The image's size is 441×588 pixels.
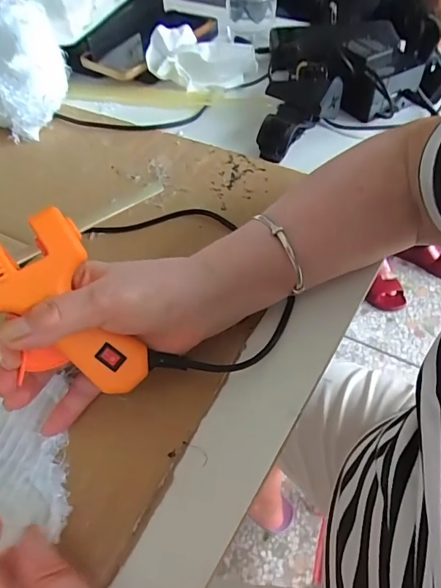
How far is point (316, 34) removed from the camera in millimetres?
521

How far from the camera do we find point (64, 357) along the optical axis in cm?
23.9

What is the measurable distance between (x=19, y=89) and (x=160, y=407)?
1.223ft

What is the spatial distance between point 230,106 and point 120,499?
16.29 inches

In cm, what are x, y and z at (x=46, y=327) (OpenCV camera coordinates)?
(-8.9, 1.7, 21.8)

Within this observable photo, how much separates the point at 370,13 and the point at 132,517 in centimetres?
130.2

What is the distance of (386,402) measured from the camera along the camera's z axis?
0.455m

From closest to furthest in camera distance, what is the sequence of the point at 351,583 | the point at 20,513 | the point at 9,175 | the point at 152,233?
the point at 20,513 < the point at 351,583 < the point at 152,233 < the point at 9,175

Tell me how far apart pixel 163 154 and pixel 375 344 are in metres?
0.926

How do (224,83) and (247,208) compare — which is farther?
(224,83)

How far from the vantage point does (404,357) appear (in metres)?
1.135

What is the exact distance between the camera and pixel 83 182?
0.416 meters

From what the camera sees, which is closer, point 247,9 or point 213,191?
point 213,191

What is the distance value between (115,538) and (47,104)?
408 mm

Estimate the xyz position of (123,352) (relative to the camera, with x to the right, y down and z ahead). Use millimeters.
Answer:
(-57, 34, 246)

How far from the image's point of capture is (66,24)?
492 millimetres

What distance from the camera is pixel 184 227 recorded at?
14.57 inches

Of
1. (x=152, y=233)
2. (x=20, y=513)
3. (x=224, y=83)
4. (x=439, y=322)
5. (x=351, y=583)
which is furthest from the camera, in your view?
(x=439, y=322)

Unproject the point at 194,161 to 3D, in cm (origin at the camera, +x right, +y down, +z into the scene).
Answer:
(-2.5, -13.1, 42.3)

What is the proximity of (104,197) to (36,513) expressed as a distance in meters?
0.270

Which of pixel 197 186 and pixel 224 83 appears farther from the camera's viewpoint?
pixel 224 83

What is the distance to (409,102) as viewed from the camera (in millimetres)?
452

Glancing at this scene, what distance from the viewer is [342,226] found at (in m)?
0.291
